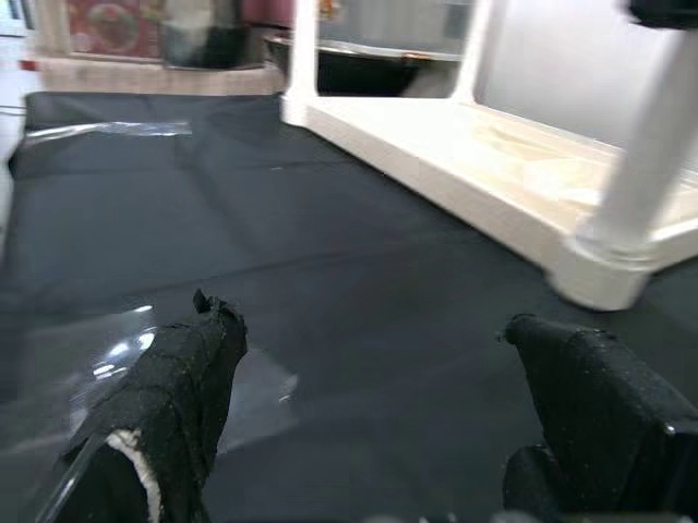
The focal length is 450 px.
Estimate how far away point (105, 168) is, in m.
0.371
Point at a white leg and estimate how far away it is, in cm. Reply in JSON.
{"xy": [301, 92], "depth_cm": 57.9}
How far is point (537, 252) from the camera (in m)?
0.314
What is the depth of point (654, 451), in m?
0.062
